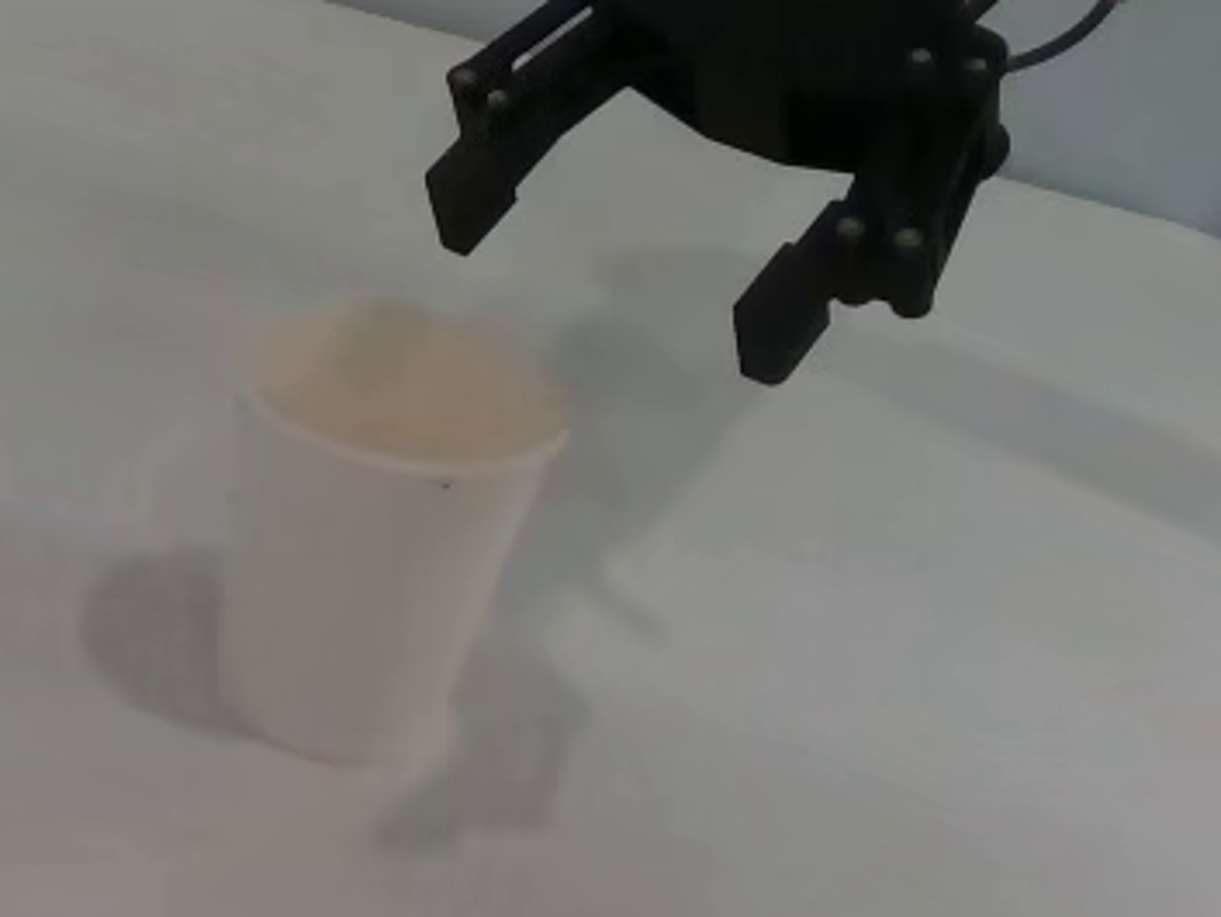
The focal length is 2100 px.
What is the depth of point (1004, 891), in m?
0.464
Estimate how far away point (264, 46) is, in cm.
86.3
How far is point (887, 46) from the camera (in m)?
0.386
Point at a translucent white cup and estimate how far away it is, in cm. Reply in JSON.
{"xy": [423, 468], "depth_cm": 41.4}
